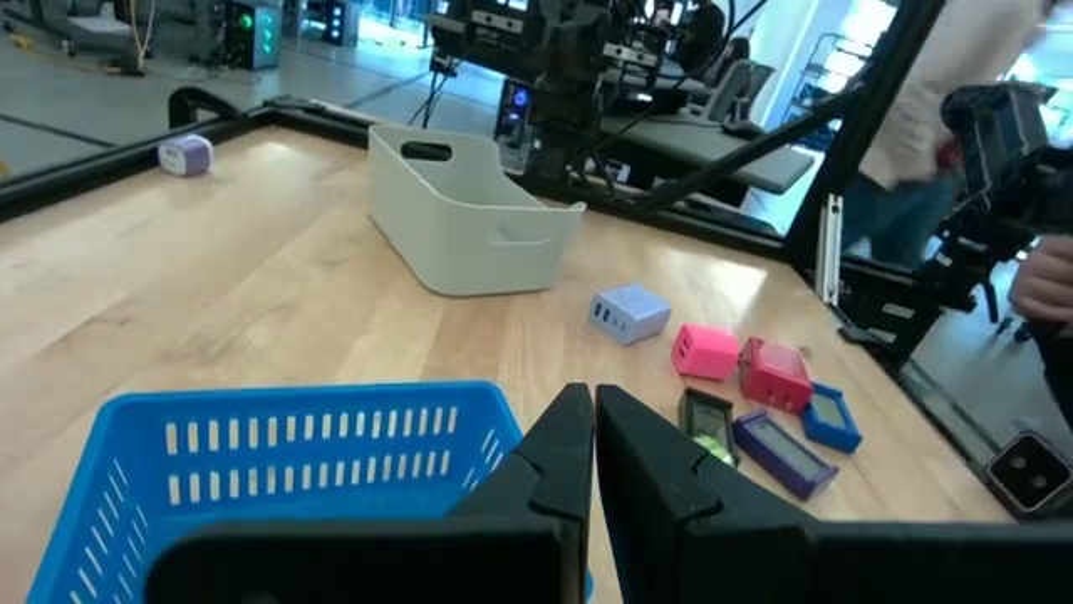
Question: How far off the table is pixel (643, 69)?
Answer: 19.2 centimetres

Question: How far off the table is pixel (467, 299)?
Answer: 0.0 centimetres

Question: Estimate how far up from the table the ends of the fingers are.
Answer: 15.5 centimetres

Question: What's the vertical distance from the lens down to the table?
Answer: 22.0 centimetres

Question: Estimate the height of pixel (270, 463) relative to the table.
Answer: 2.3 centimetres

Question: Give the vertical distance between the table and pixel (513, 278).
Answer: 1.5 centimetres

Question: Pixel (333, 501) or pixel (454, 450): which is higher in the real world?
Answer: Pixel (454, 450)

